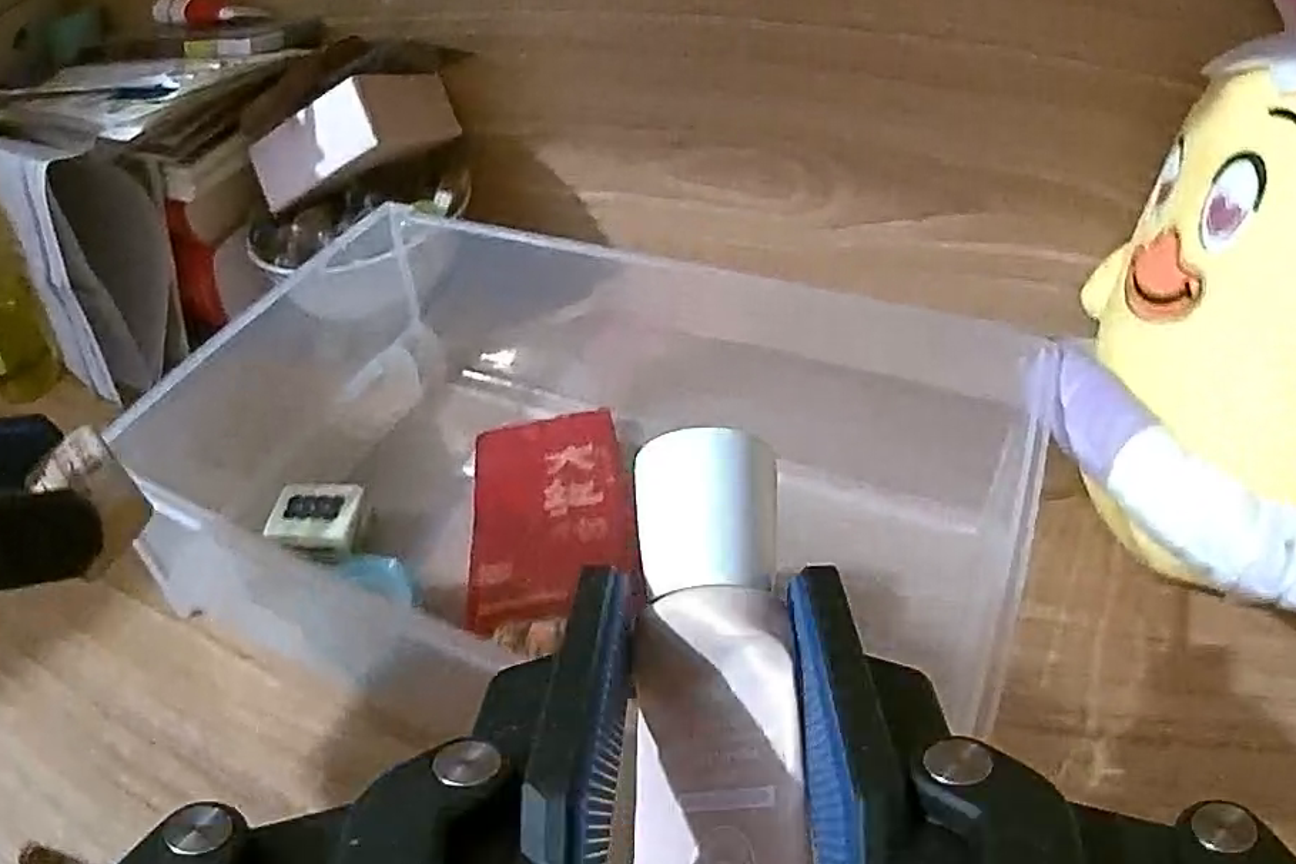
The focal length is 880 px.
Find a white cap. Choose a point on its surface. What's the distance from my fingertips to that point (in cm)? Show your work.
Where the fingertips would meet: at (706, 621), depth ≈ 12.9 cm
White cap: at (702, 485), depth ≈ 12.4 cm
Ahead = object depth - fingertip depth = 12.4 - 12.9 = -0.5 cm
Right of the fingertips ≈ -0.1 cm
Down from the fingertips ≈ -2.1 cm
Straight-line distance = √(ahead² + right² + down²) = √((-0.5)² + (-0.1)² + (-2.1)²) = 2.2 cm
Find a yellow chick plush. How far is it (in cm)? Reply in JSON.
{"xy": [1288, 419], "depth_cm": 19.2}
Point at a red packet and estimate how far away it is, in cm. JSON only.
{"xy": [552, 485], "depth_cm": 30.4}
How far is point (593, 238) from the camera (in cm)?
42.3
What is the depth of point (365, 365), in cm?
33.8
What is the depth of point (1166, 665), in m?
0.244
